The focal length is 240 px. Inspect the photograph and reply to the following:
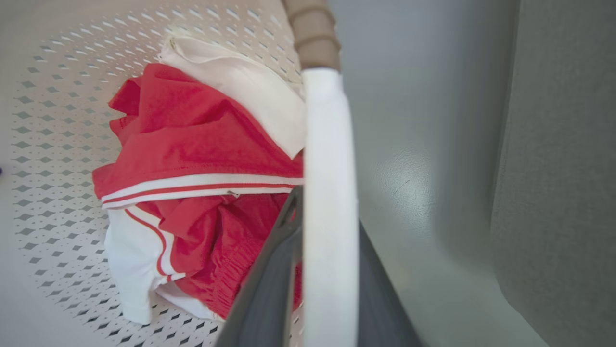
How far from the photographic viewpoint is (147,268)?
0.168m

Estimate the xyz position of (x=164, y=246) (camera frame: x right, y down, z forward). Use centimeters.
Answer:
(-10.2, 5.4, 16.6)

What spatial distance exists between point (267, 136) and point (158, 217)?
98 millimetres

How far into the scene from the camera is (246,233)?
168 millimetres

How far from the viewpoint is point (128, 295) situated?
168 millimetres

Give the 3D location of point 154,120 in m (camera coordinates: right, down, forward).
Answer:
(-0.110, -0.037, 0.166)

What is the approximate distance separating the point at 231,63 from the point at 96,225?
0.214 m

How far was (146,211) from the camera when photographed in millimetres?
167

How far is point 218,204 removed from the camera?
0.169 m

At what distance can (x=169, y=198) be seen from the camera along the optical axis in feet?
0.504

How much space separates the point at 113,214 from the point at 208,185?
8.5 cm

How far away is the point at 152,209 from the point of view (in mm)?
167

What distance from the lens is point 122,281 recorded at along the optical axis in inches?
6.68

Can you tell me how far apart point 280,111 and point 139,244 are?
0.141 m

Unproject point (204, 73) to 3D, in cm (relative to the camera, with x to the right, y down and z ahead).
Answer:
(-7.6, -7.3, 17.0)

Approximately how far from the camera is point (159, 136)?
0.157m

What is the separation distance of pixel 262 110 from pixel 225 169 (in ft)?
0.157

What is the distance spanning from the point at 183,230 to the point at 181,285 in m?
0.053
